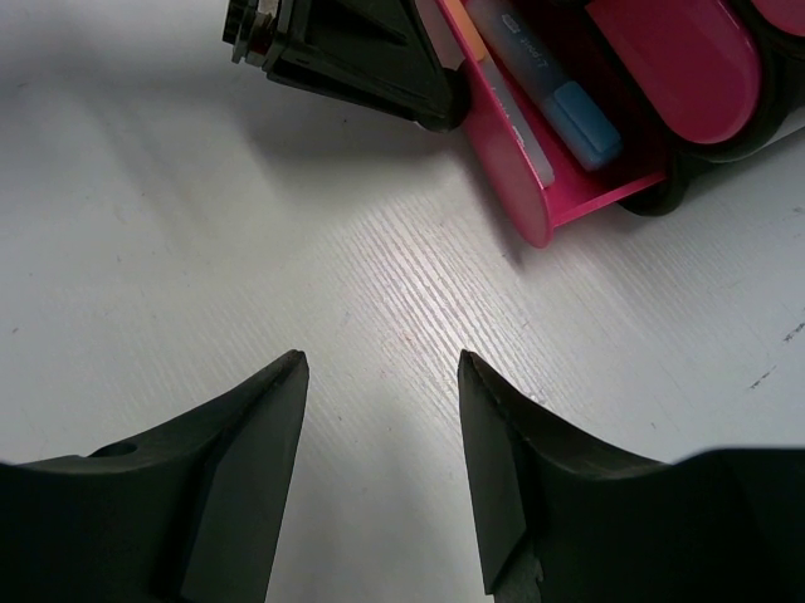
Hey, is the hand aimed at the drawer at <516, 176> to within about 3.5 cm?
No.
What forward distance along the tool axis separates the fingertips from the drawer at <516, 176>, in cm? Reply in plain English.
Still 11.4 cm.
